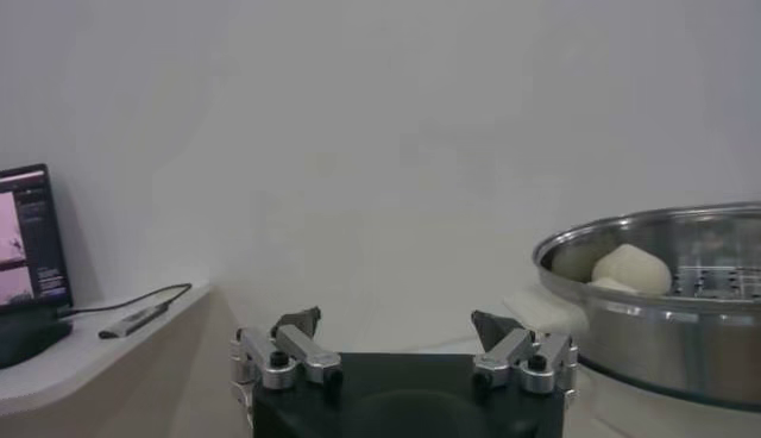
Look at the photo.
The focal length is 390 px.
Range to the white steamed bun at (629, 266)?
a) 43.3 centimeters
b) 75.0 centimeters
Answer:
a) 43.3 centimeters
